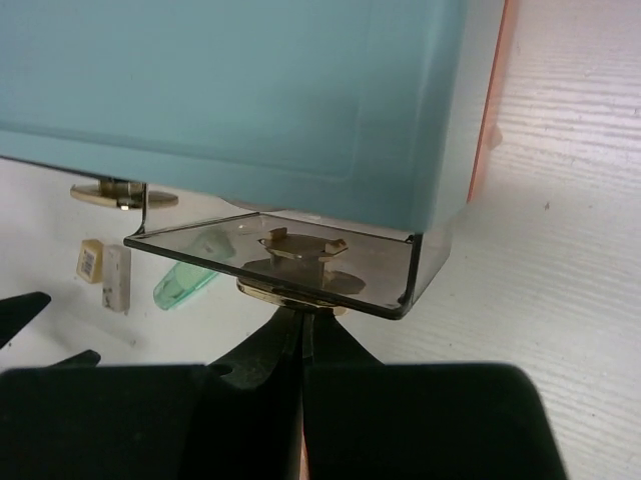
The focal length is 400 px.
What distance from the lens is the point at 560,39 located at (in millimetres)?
176

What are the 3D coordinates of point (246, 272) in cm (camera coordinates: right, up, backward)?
(-2.4, -1.0, -12.7)

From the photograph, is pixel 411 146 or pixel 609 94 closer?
pixel 411 146

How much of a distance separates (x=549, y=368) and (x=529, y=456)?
0.669ft

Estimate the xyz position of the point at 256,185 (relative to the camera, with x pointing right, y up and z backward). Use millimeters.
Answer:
(-14, 12, -84)

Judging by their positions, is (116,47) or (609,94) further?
(609,94)

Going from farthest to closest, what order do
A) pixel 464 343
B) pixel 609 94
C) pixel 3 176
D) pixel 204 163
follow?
pixel 3 176 > pixel 464 343 > pixel 609 94 > pixel 204 163

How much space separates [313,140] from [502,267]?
160mm

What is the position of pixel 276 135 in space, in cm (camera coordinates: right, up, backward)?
(-0.9, 2.2, -8.0)

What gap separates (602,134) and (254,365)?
0.606 feet

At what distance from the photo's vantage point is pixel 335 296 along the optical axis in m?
0.116

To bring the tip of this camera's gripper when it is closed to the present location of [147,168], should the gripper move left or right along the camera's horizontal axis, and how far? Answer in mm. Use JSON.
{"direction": "left", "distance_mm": 38}

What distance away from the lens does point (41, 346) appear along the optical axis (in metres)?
0.410

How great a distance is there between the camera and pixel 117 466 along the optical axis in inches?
1.14

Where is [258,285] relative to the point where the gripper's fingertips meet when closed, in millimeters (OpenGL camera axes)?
(-15, 6, 23)

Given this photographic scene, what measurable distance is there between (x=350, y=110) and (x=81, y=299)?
380 mm

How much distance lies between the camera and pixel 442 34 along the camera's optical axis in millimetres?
63

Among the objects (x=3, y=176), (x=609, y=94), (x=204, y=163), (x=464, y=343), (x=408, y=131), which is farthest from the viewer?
(x=3, y=176)

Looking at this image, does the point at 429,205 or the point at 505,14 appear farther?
the point at 505,14

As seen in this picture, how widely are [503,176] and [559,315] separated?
74mm

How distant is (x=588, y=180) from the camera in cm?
18.0

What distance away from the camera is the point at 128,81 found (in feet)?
0.316

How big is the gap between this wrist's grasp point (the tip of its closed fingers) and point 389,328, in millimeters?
102

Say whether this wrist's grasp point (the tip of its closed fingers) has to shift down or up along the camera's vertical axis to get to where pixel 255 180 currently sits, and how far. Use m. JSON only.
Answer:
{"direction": "up", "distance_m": 0.032}

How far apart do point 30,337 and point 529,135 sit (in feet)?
1.617

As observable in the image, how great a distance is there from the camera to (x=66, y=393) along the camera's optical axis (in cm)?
3.2

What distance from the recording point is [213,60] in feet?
0.276
